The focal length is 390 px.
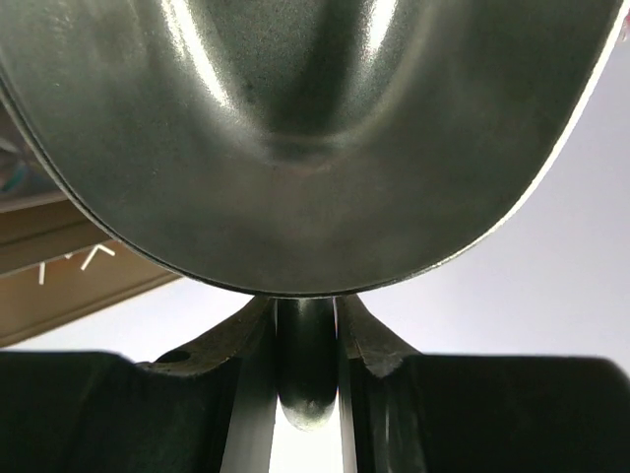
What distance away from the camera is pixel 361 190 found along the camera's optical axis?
121 mm

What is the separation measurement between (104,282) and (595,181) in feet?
1.79

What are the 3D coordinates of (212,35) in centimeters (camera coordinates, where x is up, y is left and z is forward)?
(5.6, 3.1, 10.8)

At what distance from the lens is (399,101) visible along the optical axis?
0.12 meters

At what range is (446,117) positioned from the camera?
4.31 inches

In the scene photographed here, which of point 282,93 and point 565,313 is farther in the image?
point 565,313

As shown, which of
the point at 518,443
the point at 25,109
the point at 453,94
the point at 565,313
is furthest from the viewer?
the point at 565,313

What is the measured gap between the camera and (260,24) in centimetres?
11.1

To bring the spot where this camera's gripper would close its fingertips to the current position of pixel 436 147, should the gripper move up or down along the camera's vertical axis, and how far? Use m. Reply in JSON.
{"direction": "up", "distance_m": 0.044}

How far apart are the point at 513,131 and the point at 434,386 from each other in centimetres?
8.4

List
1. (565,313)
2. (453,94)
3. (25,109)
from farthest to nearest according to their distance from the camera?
1. (565,313)
2. (453,94)
3. (25,109)

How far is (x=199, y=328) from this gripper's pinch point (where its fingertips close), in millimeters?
633

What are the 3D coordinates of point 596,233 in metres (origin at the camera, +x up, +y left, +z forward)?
(0.002, -0.351, 0.491)

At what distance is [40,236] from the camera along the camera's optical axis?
0.680ft

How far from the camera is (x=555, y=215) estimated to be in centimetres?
52.6

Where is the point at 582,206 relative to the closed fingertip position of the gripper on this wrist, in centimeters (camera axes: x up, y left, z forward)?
(5.5, -34.2, 34.7)

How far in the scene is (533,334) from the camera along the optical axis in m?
0.59

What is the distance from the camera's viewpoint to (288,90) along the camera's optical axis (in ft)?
0.40

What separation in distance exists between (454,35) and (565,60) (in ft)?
0.10

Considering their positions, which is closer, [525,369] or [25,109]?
[525,369]

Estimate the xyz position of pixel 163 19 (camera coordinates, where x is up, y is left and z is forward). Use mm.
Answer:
(56, 41, 100)

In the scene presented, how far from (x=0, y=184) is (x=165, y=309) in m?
0.59

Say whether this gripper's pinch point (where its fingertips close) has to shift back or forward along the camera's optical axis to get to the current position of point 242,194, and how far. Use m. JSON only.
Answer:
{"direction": "back", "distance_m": 0.032}

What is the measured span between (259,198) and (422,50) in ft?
0.21

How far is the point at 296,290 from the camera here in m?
0.10

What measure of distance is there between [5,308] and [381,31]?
0.27m

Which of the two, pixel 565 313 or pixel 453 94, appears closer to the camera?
pixel 453 94
